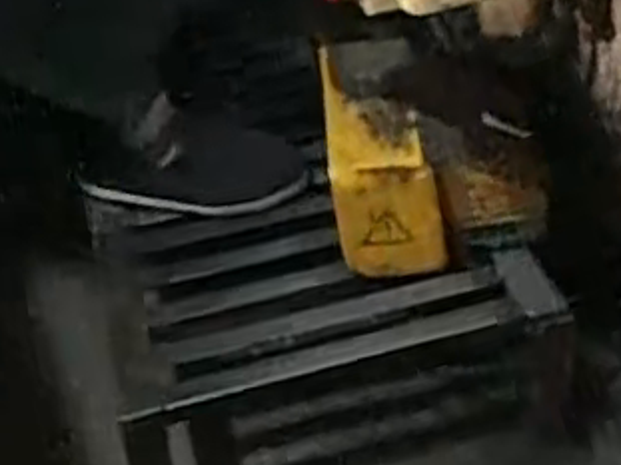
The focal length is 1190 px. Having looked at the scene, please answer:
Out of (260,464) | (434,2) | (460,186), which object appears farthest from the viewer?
(260,464)

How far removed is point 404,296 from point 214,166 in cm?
35.5

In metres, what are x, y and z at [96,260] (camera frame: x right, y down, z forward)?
(-0.238, 0.031, 1.325)

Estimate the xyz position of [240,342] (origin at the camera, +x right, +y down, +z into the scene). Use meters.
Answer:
(-0.072, 0.113, 1.222)

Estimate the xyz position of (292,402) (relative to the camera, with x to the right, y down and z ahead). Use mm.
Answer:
(-21, 202, 1411)

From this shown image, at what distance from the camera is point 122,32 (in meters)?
1.274

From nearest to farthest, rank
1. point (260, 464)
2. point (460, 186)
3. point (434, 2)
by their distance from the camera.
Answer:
1. point (434, 2)
2. point (460, 186)
3. point (260, 464)

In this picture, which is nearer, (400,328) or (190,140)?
(400,328)

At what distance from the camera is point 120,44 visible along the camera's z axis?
129.0 cm

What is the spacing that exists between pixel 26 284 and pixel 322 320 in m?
0.321

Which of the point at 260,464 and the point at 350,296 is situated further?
the point at 260,464

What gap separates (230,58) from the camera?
136.1 centimetres

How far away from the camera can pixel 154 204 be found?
136.6cm

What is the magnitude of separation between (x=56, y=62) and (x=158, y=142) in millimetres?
174

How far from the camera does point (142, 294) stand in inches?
50.91

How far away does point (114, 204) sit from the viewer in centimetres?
135.8

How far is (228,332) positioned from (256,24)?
35.0cm

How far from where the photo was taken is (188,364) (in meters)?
1.203

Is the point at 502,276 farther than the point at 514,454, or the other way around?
the point at 514,454

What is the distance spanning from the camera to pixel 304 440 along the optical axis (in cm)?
140.4

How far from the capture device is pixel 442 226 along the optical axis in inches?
48.53

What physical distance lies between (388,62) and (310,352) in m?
0.362

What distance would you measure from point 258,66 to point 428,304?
0.353 m
